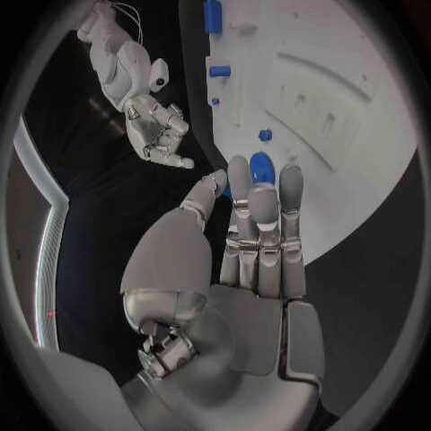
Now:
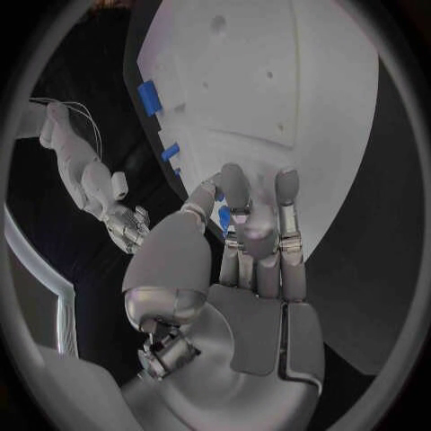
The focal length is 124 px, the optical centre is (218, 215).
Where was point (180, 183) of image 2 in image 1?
[207, 126]
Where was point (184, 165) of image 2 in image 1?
[227, 97]
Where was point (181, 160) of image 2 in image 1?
[226, 88]
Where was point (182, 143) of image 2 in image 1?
[236, 68]
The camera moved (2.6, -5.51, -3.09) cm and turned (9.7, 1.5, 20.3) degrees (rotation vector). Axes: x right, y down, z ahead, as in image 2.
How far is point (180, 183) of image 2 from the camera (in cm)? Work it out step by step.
Match in image 1: (207, 126)
Lens distortion: too large to triangulate
Depth ≈ 46.0 cm
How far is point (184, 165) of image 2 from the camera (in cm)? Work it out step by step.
Match in image 1: (227, 97)
Lens distortion: too large to triangulate
Depth ≈ 25.4 cm
